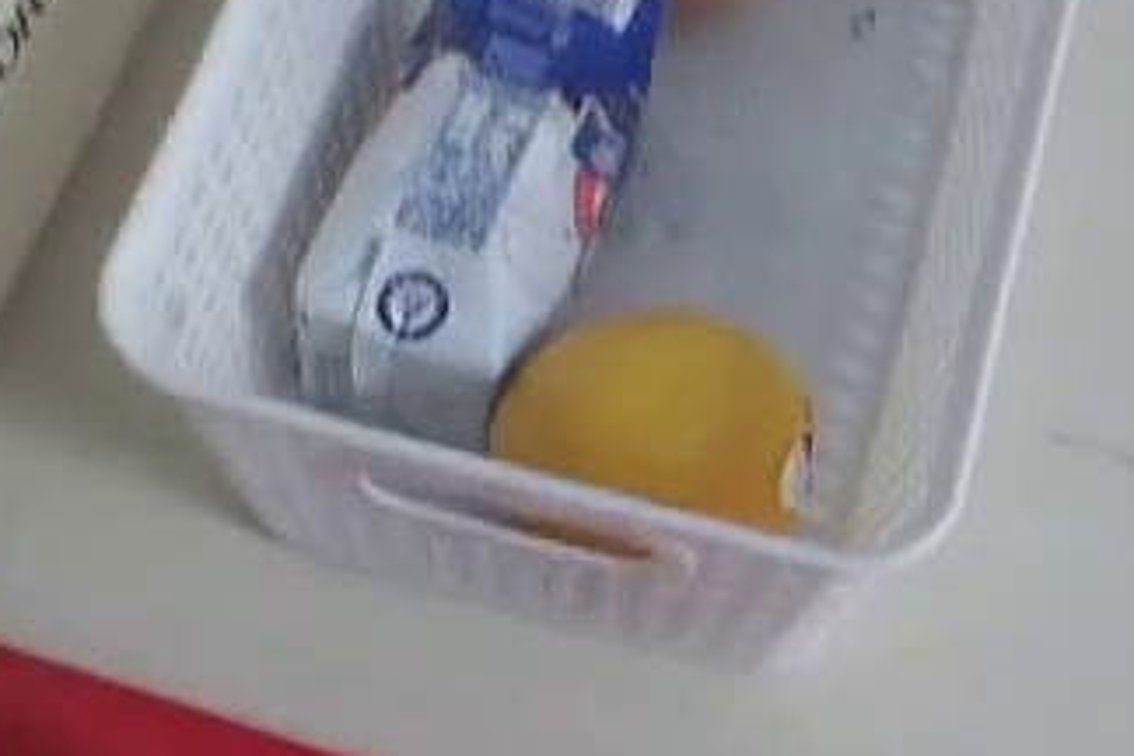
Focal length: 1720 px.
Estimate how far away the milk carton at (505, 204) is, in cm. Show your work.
Actual span ~ 5.0 cm
Opposite edges: (369, 136), (594, 249)
Apparent span = sqrt((594 - 369)**2 + (249 - 136)**2) = 252 px
Depth = focal length * actual span / apparent span = 1720 * 5.0 / 252 = 34.1 cm
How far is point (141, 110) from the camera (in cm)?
39.9
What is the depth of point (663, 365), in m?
0.33
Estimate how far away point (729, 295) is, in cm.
38.9
